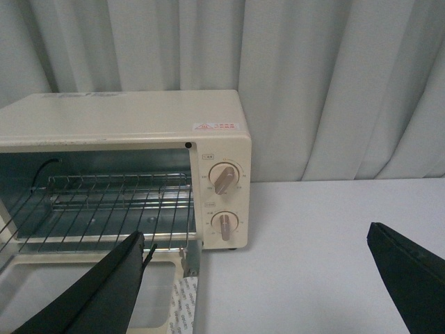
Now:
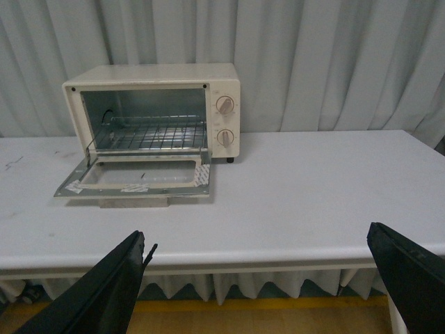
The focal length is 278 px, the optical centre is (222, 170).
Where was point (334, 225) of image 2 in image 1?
[334, 226]
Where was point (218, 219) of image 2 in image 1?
hidden
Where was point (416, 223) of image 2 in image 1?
[417, 223]
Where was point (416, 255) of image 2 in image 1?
on the gripper
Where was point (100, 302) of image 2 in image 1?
on the gripper
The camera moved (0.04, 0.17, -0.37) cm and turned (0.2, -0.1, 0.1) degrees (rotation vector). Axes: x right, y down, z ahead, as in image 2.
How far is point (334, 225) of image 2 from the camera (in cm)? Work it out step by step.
Match in image 1: (334, 226)
Lens distortion: small
Corrected for the turn = (334, 226) rotated by (-0.2, 0.1, -0.1) degrees = (335, 227)
Parallax in y = 227 - 225 = 2 px, too small to triangulate
Depth by eye ≈ 48.9 cm
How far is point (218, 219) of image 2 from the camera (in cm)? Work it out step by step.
Match in image 1: hidden, so can't triangulate
Depth by eye ≈ 50.5 cm
